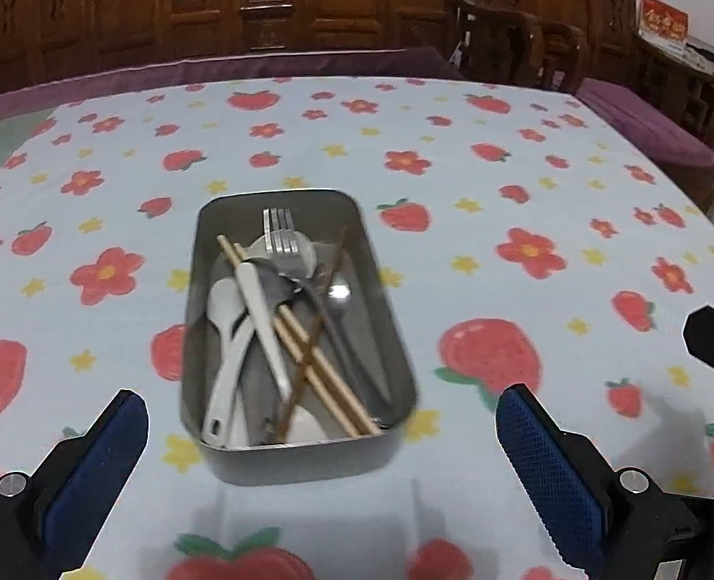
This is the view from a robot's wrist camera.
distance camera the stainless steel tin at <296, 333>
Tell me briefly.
It's roughly 0.286 meters from the lens.
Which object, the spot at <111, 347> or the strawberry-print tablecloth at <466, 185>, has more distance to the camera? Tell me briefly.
The strawberry-print tablecloth at <466, 185>, it's more distant.
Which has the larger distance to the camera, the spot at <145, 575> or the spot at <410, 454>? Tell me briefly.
The spot at <410, 454> is further away.
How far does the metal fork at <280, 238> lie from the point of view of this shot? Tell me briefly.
Roughly 0.331 meters from the viewpoint.
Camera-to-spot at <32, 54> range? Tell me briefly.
0.999 meters or so.
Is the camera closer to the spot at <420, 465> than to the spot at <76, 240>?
Yes.
